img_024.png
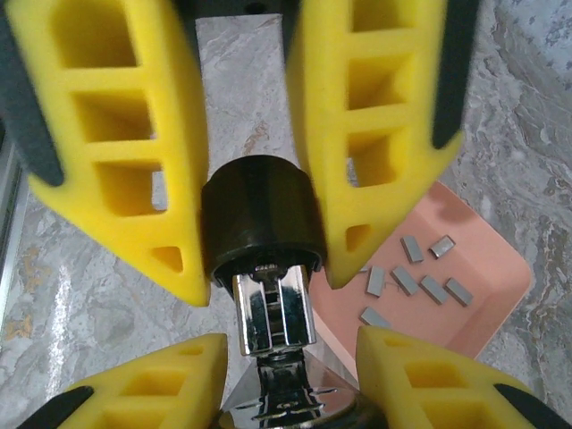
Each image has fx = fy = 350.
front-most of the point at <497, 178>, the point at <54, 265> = The point at <54, 265>
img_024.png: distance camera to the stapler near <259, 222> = 0.066 m
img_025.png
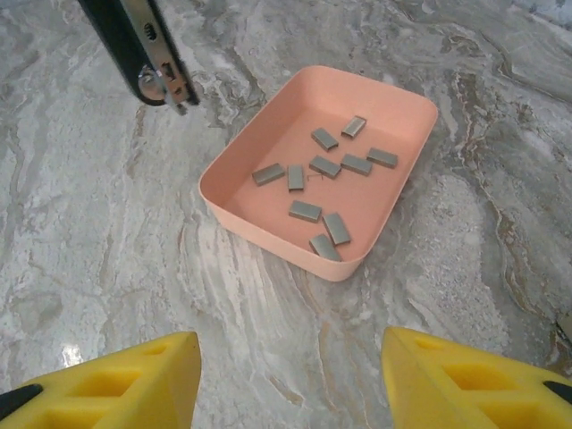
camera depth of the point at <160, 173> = 0.314 m
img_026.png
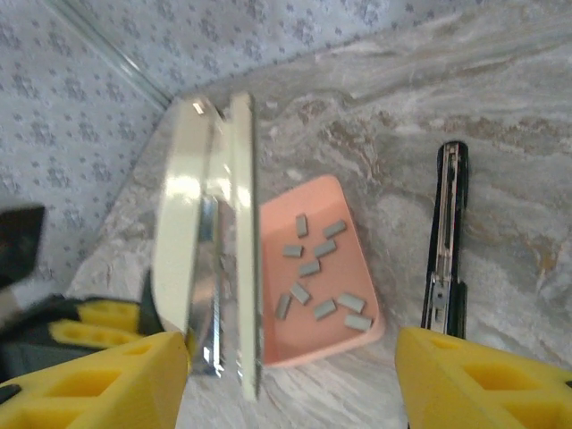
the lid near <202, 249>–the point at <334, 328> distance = 0.213 m
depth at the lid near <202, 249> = 0.167 m
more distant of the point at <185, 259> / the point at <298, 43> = The point at <298, 43>
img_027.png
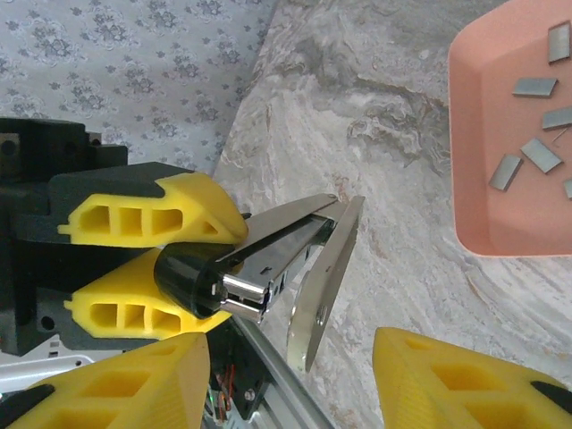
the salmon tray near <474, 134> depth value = 0.273 m
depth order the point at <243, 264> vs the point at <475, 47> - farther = The point at <475, 47>
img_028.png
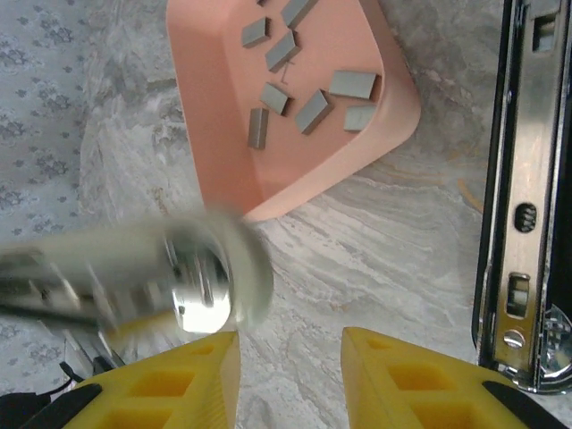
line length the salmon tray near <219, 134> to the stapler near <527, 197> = 0.182 m
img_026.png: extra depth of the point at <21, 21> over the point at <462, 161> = 0.309 m
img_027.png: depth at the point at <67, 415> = 0.058 m
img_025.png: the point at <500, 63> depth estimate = 0.394 m
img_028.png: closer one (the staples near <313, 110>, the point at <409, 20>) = The point at <409, 20>
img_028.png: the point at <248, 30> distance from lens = 0.238 m
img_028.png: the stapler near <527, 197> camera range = 0.104 m
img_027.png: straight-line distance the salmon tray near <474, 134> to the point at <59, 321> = 0.293 m
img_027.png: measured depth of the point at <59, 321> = 0.136 m
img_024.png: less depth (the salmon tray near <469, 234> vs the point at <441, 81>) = The point at <441, 81>
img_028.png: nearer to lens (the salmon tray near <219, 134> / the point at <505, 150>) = The point at <505, 150>
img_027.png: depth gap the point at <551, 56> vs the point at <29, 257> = 0.116 m
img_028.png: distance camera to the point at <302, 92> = 0.207 m
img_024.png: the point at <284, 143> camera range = 0.376 m
